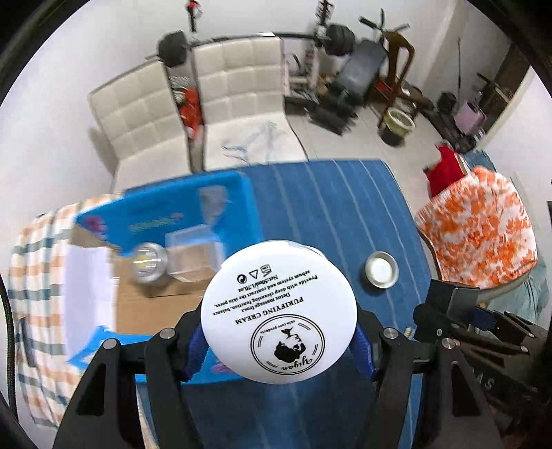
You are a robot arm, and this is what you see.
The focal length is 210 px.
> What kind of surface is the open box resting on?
It is resting on a table covered with a dark blue striped cloth.
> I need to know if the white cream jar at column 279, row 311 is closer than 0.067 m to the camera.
No
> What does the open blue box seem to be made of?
Cardboard
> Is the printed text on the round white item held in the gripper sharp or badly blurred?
The printed text is fairly sharp and mostly readable.
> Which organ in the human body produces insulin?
Insulin is produced by the pancreas.
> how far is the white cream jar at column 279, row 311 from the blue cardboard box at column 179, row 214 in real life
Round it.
Taking depth into account, the blue cardboard box at column 179, row 214 and the white cream jar at column 279, row 311 are 0.27 m apart.
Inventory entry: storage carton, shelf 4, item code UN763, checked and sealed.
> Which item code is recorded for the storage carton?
The item code recorded is UN763.
